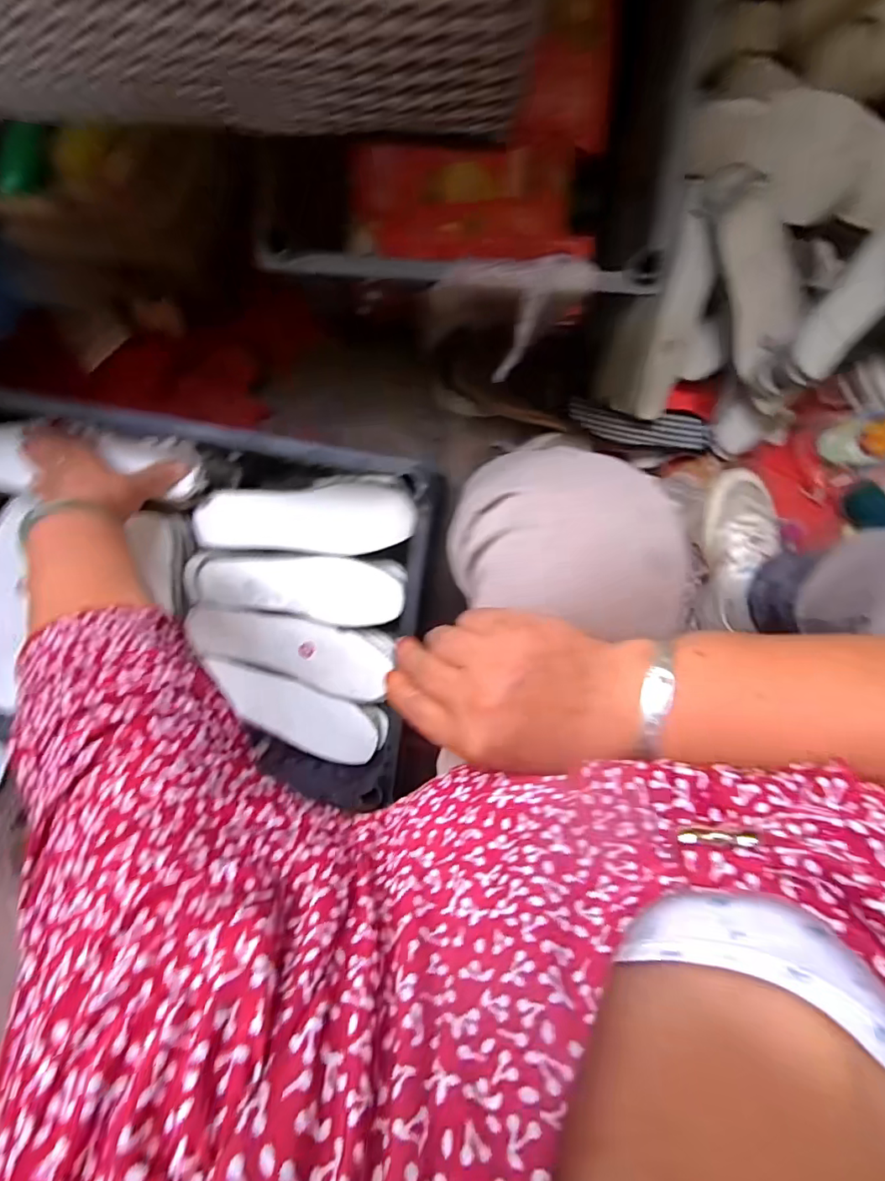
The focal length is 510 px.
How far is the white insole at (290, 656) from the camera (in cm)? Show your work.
Edges: (184, 629), (392, 667)
Real size ≈ 22.8 cm
Size in pixels = √((392 − 184)² + (667 − 629)²) = 211 px
Depth = focal length × real size ÷ size in pixels = 510 × 22.8 ÷ 211 = 55.1 cm
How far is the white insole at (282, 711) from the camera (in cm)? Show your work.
Edges: (201, 661), (387, 724)
Real size ≈ 21.2 cm
Size in pixels = √((387 − 201)² + (724 − 661)²) = 196 px
Depth = focal length × real size ÷ size in pixels = 510 × 21.2 ÷ 196 = 55.2 cm
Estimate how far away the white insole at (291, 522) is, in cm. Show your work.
Edges: (192, 518), (417, 518)
Real size ≈ 22.8 cm
Size in pixels = 417 − 192 = 225 px
Depth = focal length × real size ÷ size in pixels = 510 × 22.8 ÷ 225 = 51.7 cm
